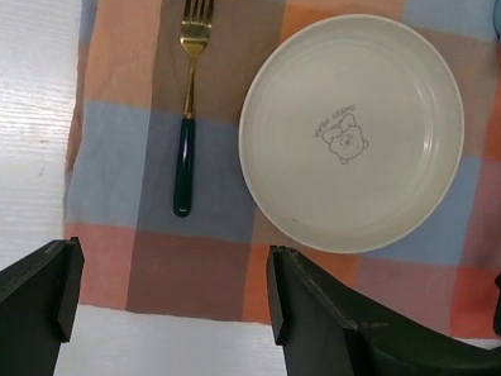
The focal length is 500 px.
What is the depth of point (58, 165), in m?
0.409
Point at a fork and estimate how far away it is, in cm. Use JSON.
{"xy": [197, 14], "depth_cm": 39.4}
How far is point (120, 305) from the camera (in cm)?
43.1
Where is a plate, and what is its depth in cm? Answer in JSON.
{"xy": [352, 122], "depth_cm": 43.1}
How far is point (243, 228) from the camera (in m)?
0.436
